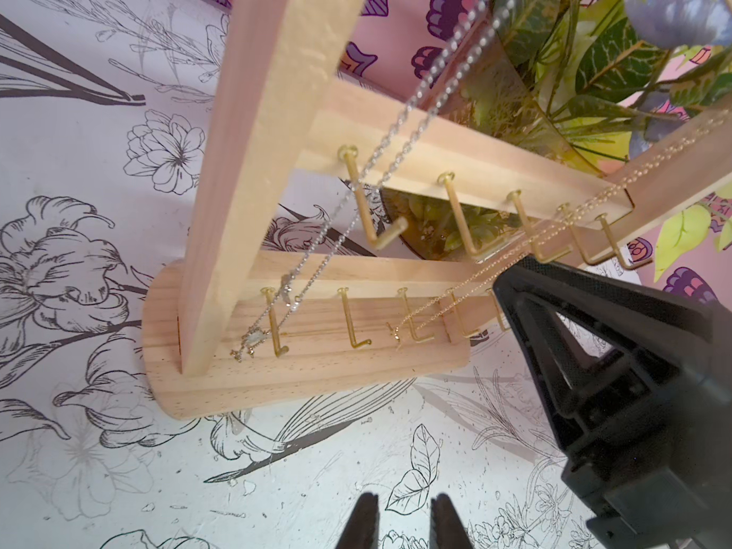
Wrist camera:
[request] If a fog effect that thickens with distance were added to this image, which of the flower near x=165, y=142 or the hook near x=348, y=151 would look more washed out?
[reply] the flower
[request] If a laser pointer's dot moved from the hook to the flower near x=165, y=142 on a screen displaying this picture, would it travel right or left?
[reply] left
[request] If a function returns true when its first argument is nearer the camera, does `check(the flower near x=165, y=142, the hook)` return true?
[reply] no
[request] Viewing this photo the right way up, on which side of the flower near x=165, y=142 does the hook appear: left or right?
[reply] right
